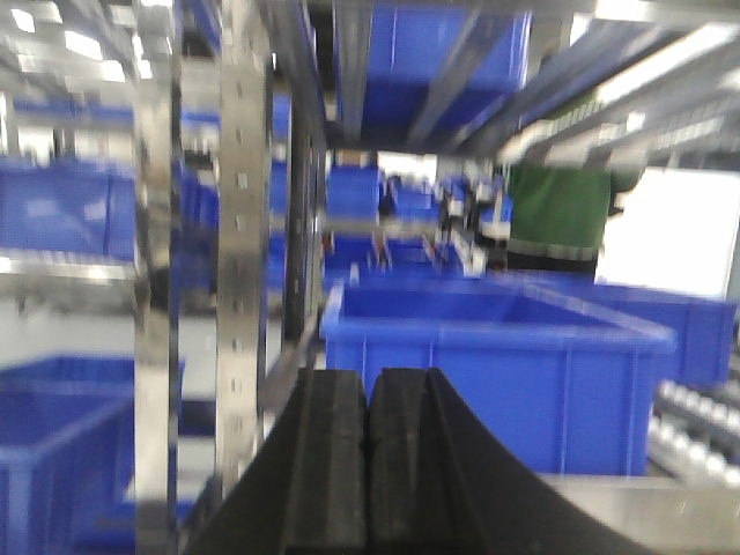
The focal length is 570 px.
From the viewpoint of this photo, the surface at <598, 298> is 44.8 in away.
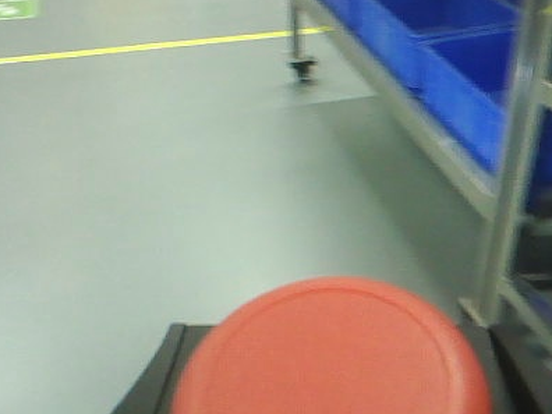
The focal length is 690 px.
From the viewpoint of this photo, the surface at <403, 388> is 3.4 in away.
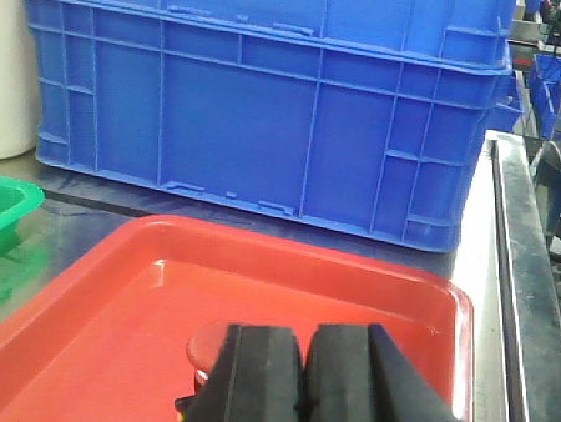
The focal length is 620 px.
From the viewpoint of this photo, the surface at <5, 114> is 23.5 in away.
